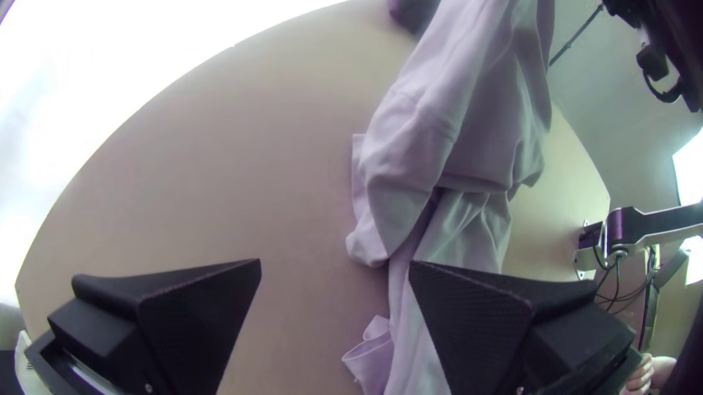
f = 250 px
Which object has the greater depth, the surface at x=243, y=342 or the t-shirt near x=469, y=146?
surface at x=243, y=342

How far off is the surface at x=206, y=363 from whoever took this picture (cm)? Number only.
6.1

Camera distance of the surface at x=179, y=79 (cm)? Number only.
29.8

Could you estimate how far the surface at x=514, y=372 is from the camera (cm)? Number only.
3.9

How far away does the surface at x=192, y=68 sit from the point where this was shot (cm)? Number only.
30.6

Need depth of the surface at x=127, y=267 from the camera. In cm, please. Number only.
22.1

